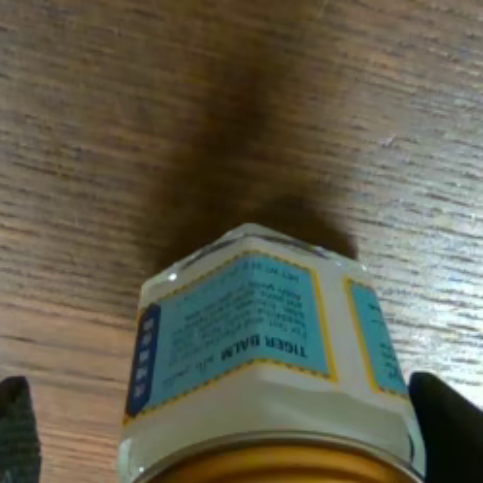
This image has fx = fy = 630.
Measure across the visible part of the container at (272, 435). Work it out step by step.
True size ≈ 3.6 cm
Opposite edges: (130, 379), (402, 379)
Apparent size = 402 - 130 = 272 px
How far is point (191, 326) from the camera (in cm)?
8.6
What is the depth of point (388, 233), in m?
0.10
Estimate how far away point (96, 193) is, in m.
0.10
